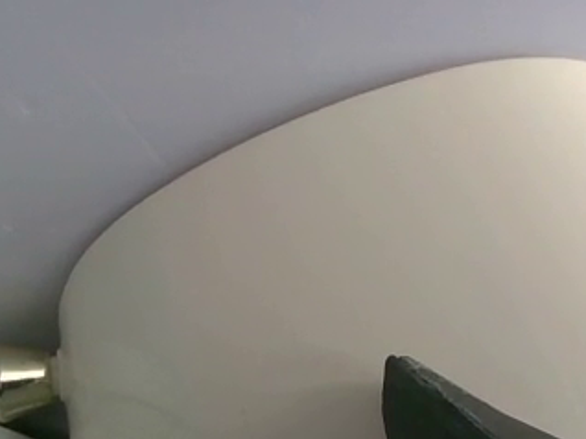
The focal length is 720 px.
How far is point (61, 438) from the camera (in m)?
0.272
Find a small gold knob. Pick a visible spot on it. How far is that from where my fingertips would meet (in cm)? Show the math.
Where the fingertips would meet: pixel (174, 375), depth ≈ 14.8 cm
Small gold knob: pixel (11, 375), depth ≈ 23.4 cm
Forward = object depth − fingertip depth = 23.4 − 14.8 = 8.6 cm
Right of the fingertips ≈ -5.8 cm
Down from the fingertips ≈ 1.4 cm
Total distance = √(forward² + right² + down²) = √(8.6² + (-5.8)² + 1.4²) = 10.5 cm
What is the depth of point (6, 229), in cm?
21.4
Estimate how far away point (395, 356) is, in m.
0.145
